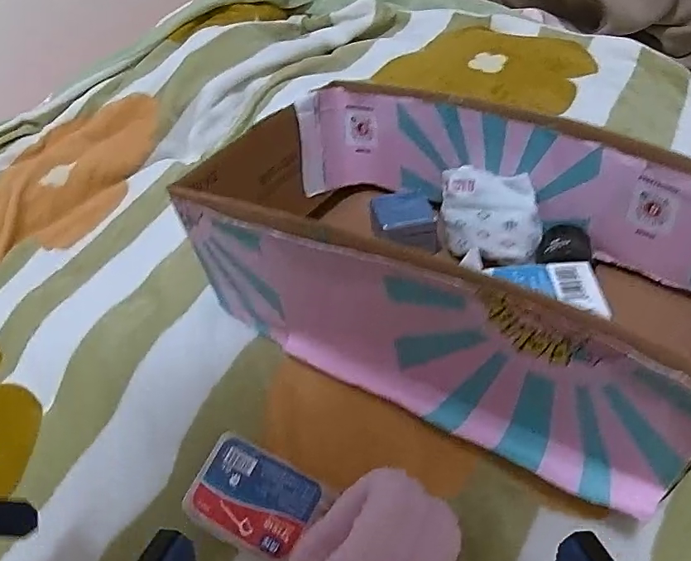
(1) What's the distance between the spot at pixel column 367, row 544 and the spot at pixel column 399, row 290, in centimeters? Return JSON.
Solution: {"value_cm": 10.6}
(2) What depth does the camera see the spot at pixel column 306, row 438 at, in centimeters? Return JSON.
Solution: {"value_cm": 26.9}
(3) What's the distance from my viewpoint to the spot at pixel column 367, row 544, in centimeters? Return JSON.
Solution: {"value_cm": 18.0}
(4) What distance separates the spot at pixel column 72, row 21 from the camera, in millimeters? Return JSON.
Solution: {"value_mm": 768}
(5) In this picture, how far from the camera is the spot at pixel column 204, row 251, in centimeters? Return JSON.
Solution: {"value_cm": 31.3}
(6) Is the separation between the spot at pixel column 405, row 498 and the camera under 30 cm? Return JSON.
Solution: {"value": true}
